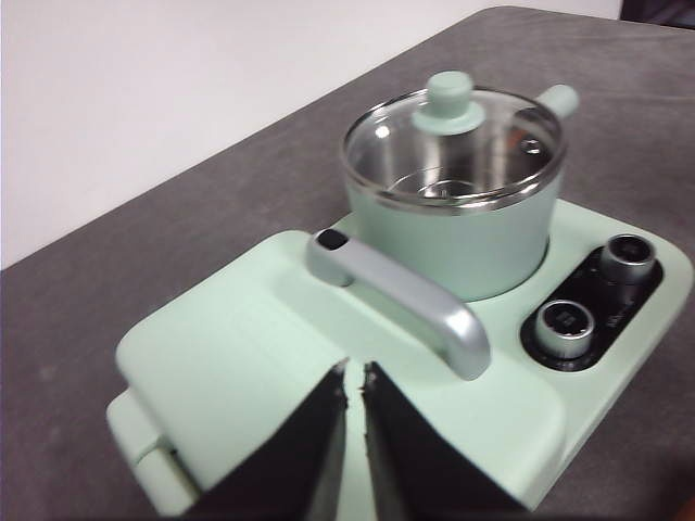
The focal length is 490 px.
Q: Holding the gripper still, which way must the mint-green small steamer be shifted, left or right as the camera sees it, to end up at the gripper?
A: Left.
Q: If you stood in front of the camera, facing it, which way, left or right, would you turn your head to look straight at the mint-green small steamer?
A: Left.
